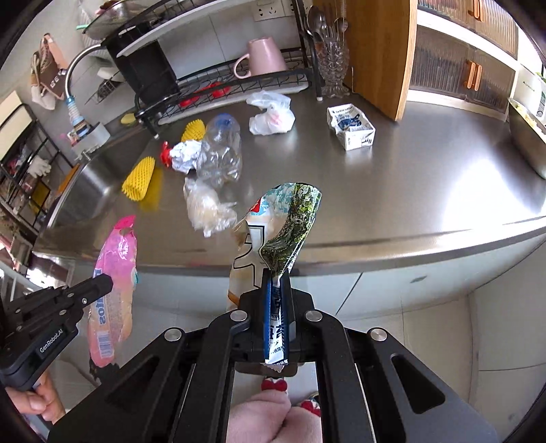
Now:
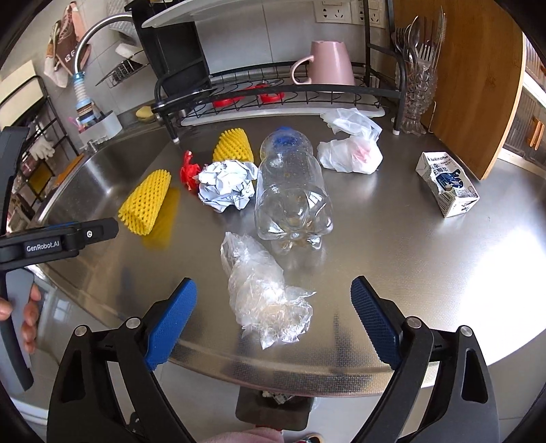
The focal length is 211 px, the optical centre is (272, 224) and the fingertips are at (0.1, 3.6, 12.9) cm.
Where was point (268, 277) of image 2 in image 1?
[206, 195]
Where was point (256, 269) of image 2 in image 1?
[200, 192]
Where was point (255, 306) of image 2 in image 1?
[199, 212]
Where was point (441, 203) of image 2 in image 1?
[340, 140]
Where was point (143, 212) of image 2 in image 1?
[138, 184]
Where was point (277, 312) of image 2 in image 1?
[212, 214]
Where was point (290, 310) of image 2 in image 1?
[221, 215]
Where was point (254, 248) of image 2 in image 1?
[200, 184]
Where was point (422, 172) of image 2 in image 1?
[329, 122]
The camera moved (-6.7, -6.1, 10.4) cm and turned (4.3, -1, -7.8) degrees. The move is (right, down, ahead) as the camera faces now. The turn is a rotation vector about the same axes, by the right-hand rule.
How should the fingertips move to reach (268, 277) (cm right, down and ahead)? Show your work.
In image 1: (206, 195)
Lens distortion: small
Without the rotation = (206, 195) rotated by (-4.3, 1, 7.8) degrees = (214, 203)
Disparity in y = 203 − 277 = -74 px
Pixels from centre = 203 − 224 = -21 px
Depth = (focal length × move down − pixels from centre × move ahead) / disparity = (211 × (-6.1) − (-21) × 10.4) / (-74) = (-1287.1 − (-218.4)) / (-74) = -1068.7 / (-74) = 14.4 cm
Right of the camera = (x − centre x) × depth / focal length = (268 − 272) × 14.4 / 211 = -0.3 cm
Down from the camera = (y − centre y) × depth / focal length = (277 − 224) × 14.4 / 211 = 3.6 cm
From the fingertips = (right, down, depth) − fingertips = (-0.3, 3.6, 14.4) − (0.1, 3.6, 12.9) = (-0.4, 0.0, 1.5) cm
Would the fingertips close on that exact spot? no
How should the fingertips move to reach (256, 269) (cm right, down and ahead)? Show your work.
In image 1: (200, 192)
Lens distortion: small
Without the rotation = (200, 192) rotated by (-4.3, 1, 7.8) degrees = (209, 199)
Disparity in y = 199 − 269 = -70 px
Pixels from centre = 199 − 224 = -25 px
Depth = (focal length × move down − pixels from centre × move ahead) / disparity = (211 × (-6.1) − (-25) × 10.4) / (-70) = (-1287.1 − (-260)) / (-70) = -1027.1 / (-70) = 14.7 cm
Right of the camera = (x − centre x) × depth / focal length = (256 − 272) × 14.7 / 211 = -1.1 cm
Down from the camera = (y − centre y) × depth / focal length = (269 − 224) × 14.7 / 211 = 3.1 cm
From the fingertips = (right, down, depth) − fingertips = (-1.1, 3.1, 14.7) − (0.1, 3.6, 12.9) = (-1.2, -0.5, 1.8) cm
Would the fingertips close on that exact spot? no
